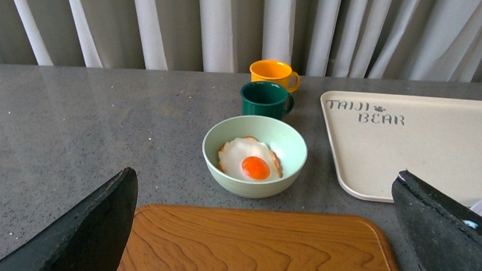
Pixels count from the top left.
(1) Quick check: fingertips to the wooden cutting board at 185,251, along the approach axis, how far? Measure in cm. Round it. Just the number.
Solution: 13
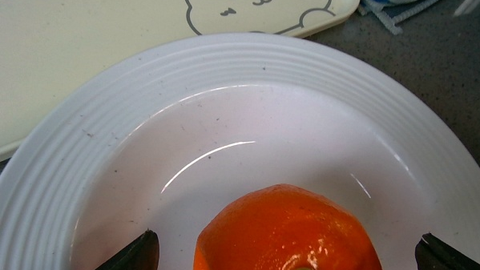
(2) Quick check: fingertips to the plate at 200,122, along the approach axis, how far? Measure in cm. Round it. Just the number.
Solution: 7
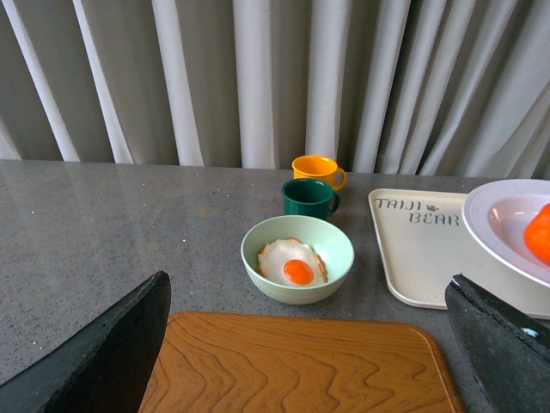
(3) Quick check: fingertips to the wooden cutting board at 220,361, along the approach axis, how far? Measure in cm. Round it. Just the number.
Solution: 13
